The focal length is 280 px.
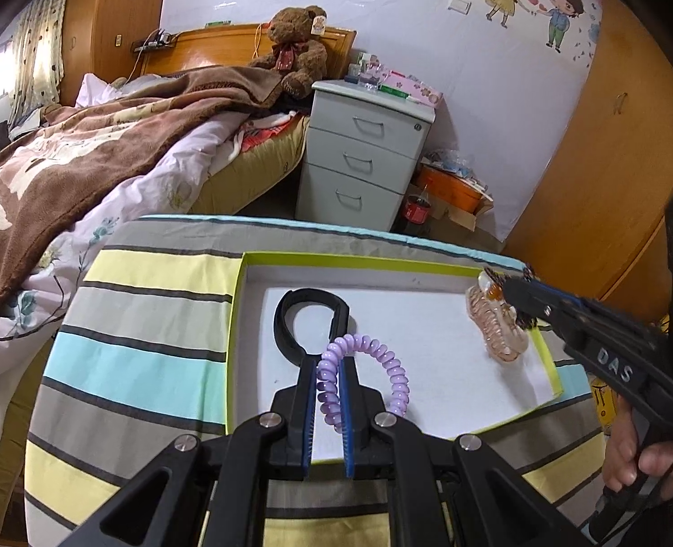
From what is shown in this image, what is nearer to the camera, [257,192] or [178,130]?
[178,130]

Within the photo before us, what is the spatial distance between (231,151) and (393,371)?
715 millimetres

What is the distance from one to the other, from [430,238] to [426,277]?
1019mm

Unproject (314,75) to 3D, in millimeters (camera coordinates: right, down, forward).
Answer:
(-73, -744, 844)

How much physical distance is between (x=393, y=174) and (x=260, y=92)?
554 millimetres

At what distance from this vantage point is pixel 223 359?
0.174 m

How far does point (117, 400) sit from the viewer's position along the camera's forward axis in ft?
0.426

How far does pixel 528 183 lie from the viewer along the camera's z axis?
1.089m

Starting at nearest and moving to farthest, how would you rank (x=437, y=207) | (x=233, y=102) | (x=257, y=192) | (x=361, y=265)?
1. (x=361, y=265)
2. (x=233, y=102)
3. (x=257, y=192)
4. (x=437, y=207)

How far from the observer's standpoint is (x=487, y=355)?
22.7cm

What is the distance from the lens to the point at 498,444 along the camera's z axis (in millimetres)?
166

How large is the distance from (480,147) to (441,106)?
0.267m

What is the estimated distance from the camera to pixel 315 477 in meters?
0.134

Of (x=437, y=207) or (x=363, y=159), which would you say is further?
(x=437, y=207)

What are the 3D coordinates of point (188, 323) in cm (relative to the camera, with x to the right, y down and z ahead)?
(-11.3, 3.7, 18.7)

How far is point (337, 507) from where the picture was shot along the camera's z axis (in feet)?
0.400

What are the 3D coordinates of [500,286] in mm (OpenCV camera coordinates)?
(115, 7, 171)

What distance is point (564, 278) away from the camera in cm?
68.0

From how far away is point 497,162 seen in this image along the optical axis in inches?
43.26

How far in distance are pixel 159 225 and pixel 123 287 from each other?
0.090 metres

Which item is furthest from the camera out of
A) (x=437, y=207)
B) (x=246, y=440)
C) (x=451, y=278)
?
(x=437, y=207)

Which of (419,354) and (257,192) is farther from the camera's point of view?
(257,192)

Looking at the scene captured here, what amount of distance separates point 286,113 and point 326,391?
1016mm
